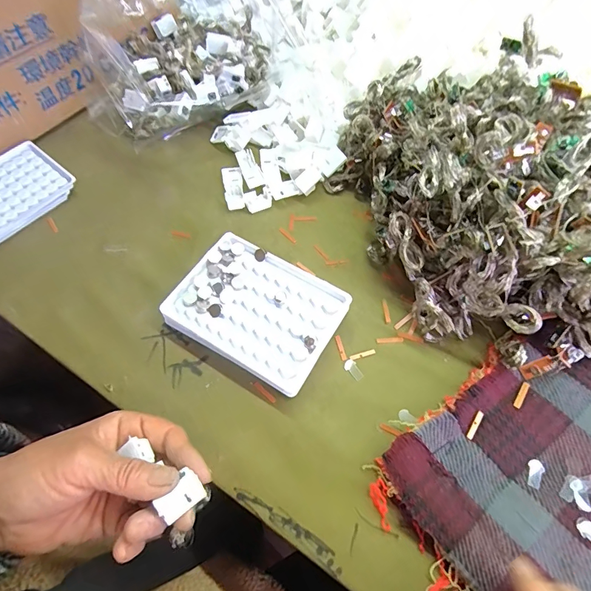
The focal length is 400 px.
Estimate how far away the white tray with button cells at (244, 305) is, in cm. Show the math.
Edges: (190, 271), (324, 349)
Real span ≈ 12.9 cm
Apparent span = √((324 − 190)² + (349 − 271)²) = 155 px
Distance from the camera = focal length × real span ÷ apparent span = 400 × 12.9 ÷ 155 = 33.3 cm
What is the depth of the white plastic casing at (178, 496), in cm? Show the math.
Edges: (155, 511), (200, 480)
Real span ≈ 3.3 cm
Apparent span = √((200 − 155)² + (511 − 480)²) = 55 px
Distance from the camera = focal length × real span ÷ apparent span = 400 × 3.3 ÷ 55 = 24.0 cm
